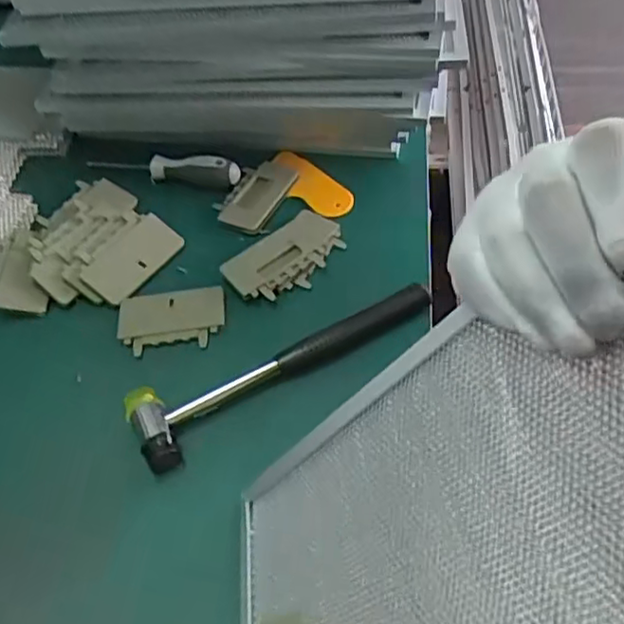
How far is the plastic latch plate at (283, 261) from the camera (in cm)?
56.4
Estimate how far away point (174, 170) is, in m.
0.62
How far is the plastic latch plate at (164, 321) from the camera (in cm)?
54.0
